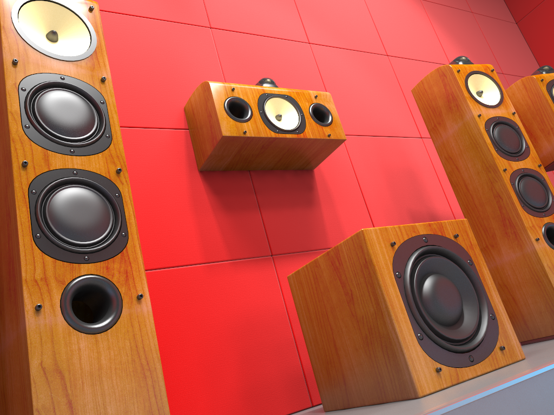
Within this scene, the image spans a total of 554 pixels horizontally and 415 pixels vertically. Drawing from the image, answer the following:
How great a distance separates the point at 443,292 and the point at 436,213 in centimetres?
114

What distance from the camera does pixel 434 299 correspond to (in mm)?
1064

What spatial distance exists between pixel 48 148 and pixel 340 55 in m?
1.74

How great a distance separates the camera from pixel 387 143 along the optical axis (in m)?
2.20

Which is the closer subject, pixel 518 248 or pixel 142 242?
pixel 142 242

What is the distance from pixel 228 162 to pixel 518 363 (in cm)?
105

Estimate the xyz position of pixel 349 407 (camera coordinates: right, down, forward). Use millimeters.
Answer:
(169, 468, 1123)

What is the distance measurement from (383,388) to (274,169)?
0.98 metres

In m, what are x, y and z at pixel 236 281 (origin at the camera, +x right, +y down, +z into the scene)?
(-0.13, 0.24, 1.55)

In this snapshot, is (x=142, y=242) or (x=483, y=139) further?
(x=483, y=139)

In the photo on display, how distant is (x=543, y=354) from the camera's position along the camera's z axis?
1.12m

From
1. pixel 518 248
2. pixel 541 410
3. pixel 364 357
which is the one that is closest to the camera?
pixel 541 410

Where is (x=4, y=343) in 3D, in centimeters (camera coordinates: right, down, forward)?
(-46, 23, 82)

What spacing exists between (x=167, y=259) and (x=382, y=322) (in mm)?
727

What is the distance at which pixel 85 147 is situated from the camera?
903 mm

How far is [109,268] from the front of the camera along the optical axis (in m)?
0.83

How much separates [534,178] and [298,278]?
3.10 feet

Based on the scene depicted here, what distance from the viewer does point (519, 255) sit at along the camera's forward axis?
1569 mm

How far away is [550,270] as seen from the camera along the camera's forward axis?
1.49 m

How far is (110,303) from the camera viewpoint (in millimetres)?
813

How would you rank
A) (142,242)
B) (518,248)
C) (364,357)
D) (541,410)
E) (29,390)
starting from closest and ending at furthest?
(29,390)
(541,410)
(364,357)
(142,242)
(518,248)

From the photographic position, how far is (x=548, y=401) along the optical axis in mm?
841

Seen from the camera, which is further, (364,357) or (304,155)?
(304,155)
